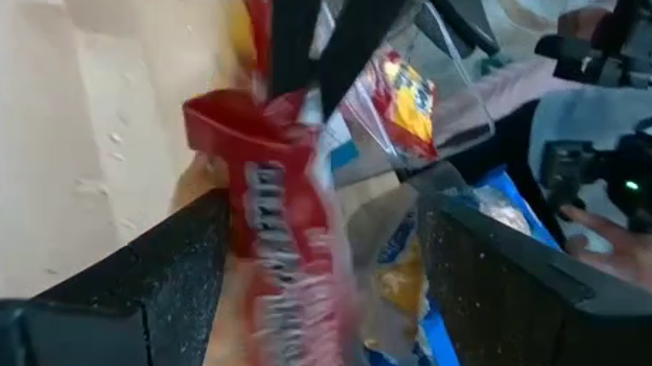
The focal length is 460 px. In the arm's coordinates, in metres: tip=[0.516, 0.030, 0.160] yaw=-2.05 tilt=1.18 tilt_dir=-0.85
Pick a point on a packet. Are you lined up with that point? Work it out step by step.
Packet: pixel (277, 238)
Where the gripper would land if it went straight down: (63, 338)
Gap right in the picture ≈ -0.011 m (as if seen from straight overhead; perspective puts the point's pixel right of the landing spot)
Gap up in the picture ≈ -0.010 m (as if seen from straight overhead; perspective puts the point's pixel above the landing spot)
Picture right, in the arm's axes = (cos(yaw), sin(yaw)) = (cos(-2.05), sin(-2.05)) = (-0.461, -0.887)
Picture up, in the arm's axes = (-sin(yaw), cos(yaw)) = (0.887, -0.461)
Move = gap right · picture right + gap up · picture up = -0.011 · (-0.461, -0.887) + (-0.010) · (0.887, -0.461) = (-0.004, 0.014) m
Target = tip + move = (0.516, 0.030) + (-0.004, 0.014) = (0.512, 0.044) m
Distance to move = √((-0.004)² + 0.014²) = 0.015 m
Lined up (within 0.02 m)? 0.015 < 0.02, so yes
